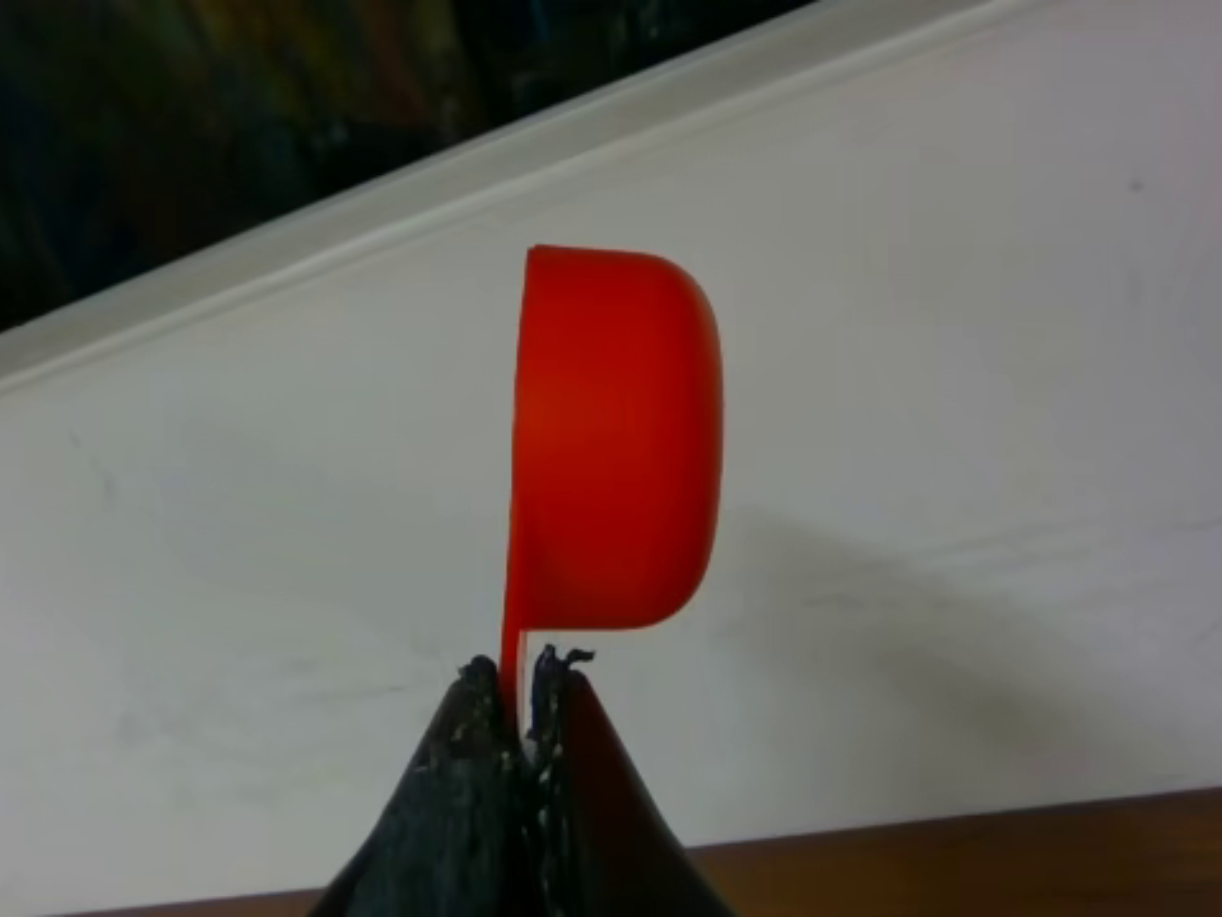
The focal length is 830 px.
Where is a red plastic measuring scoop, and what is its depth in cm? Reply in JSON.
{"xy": [617, 424], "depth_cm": 9.5}
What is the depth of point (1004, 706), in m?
0.382
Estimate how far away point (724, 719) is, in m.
0.413
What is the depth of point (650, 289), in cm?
10.2
